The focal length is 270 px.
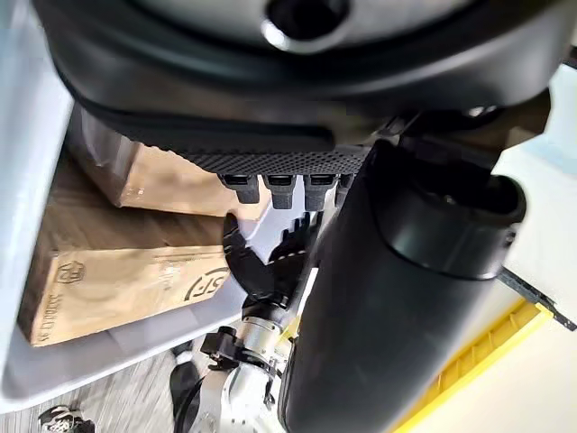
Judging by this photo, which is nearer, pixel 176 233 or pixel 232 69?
pixel 232 69

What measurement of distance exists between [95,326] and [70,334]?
24 millimetres

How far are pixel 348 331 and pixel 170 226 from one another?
1.162 ft

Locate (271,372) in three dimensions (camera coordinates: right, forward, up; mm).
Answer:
(-31, 281, -148)

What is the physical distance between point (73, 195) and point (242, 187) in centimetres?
28.3

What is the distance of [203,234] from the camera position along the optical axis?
0.40 metres

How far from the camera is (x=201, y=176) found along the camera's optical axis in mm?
364

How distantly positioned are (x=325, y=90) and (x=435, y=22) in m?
0.02

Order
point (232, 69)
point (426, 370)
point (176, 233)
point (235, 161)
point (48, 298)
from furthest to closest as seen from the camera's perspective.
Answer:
point (176, 233) → point (48, 298) → point (235, 161) → point (426, 370) → point (232, 69)

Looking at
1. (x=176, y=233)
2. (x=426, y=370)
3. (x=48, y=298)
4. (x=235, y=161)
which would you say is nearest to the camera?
(x=426, y=370)

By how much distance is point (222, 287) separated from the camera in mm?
555

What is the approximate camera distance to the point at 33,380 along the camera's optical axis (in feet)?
0.86

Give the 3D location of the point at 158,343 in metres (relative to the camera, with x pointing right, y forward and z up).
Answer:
(-0.200, 0.381, -0.161)

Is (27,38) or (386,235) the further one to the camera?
(27,38)

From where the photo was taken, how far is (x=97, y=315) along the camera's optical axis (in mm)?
315

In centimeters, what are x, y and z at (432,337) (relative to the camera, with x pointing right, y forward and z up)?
(2.8, 5.8, -2.4)

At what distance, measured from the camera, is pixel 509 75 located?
0.04 metres

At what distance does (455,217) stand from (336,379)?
0.05 metres

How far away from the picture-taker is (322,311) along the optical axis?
0.229 ft

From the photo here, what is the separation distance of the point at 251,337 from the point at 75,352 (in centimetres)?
20.9

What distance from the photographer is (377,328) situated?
6.1 centimetres

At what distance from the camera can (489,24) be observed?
0.03 metres

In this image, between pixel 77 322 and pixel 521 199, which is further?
pixel 77 322
